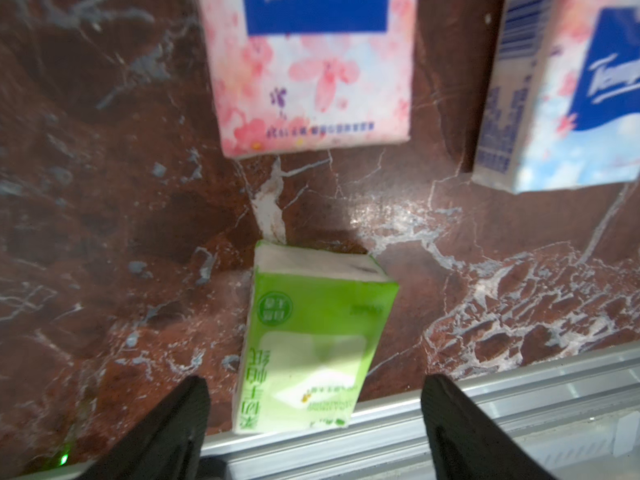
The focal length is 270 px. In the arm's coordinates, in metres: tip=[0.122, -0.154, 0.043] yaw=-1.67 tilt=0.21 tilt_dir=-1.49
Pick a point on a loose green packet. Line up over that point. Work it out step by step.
Loose green packet: pixel (304, 330)
Going straight down, the gripper lands at: (309, 369)
Error right in the picture ~ -0.001 m
Error up in the picture ~ 0.017 m
Picture right, in the arm's axes = (cos(yaw), sin(yaw)) = (cos(-1.67), sin(-1.67)) = (-0.099, -0.995)
Picture up, in the arm's axes = (-sin(yaw), cos(yaw)) = (0.995, -0.099)
Move = error right * picture right + error up * picture up = -0.001 * (-0.099, -0.995) + 0.017 * (0.995, -0.099) = (0.017, -0.001) m
Target = tip + move = (0.122, -0.154) + (0.017, -0.001) = (0.139, -0.155) m
Distance to move = sqrt(0.017**2 + (-0.001)**2) = 0.017 m
Lined up before moving (within 0.02 m)? 0.017 < 0.02, so yes
